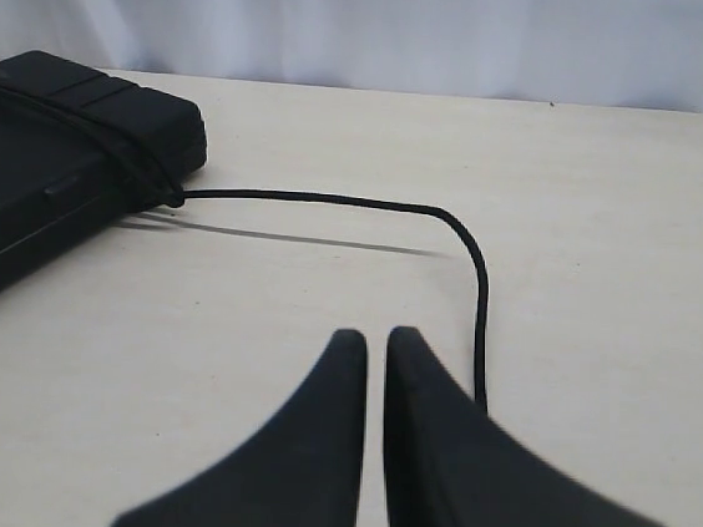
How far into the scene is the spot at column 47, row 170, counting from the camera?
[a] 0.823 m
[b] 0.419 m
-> [b]
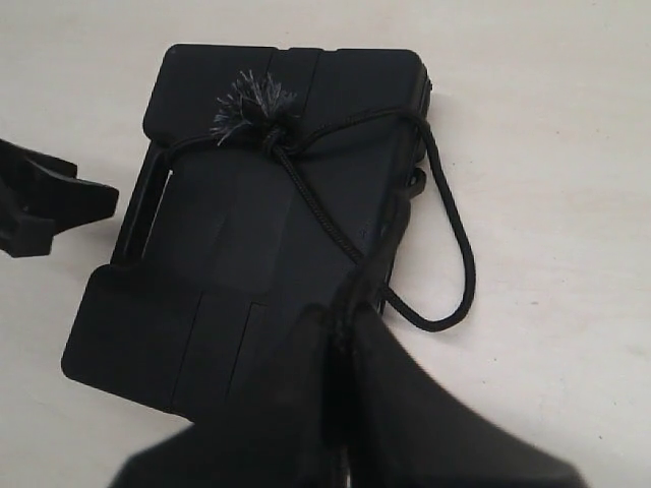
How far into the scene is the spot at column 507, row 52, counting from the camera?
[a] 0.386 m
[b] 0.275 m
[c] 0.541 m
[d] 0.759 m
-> [a]
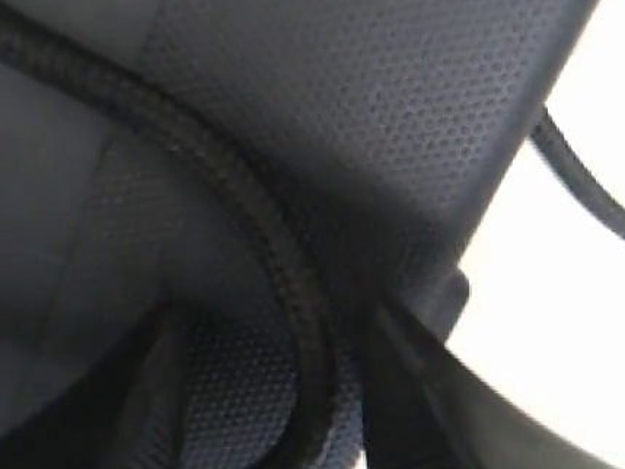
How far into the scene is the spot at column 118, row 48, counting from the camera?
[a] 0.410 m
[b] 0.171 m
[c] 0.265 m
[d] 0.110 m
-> [d]
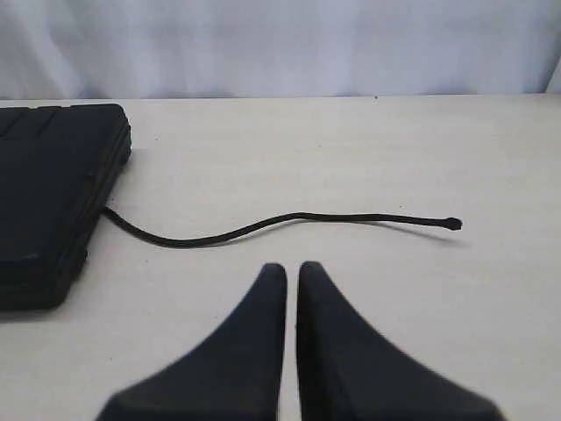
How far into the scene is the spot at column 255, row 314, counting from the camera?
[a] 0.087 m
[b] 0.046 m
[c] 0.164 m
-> [a]
